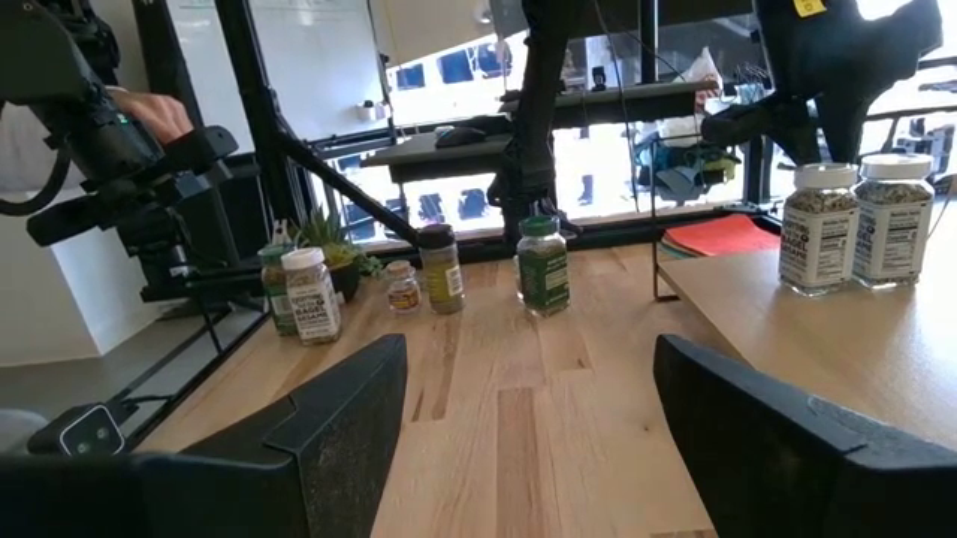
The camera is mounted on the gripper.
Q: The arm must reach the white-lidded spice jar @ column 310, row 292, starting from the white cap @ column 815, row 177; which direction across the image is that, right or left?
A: left
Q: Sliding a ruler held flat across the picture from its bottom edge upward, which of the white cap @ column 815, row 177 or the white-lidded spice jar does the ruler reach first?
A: the white-lidded spice jar
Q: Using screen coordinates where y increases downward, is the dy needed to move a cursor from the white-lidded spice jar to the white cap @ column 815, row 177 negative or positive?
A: negative
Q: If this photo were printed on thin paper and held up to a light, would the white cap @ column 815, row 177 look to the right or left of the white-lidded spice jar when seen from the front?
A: right
